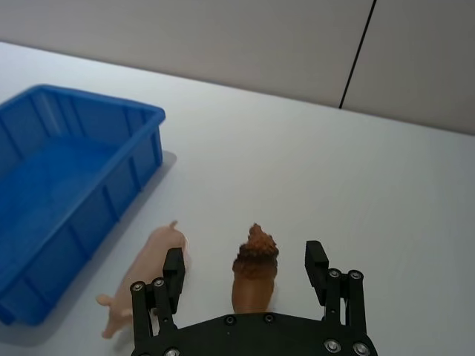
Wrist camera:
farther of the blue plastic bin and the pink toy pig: The blue plastic bin.
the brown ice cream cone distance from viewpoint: 21 centimeters.
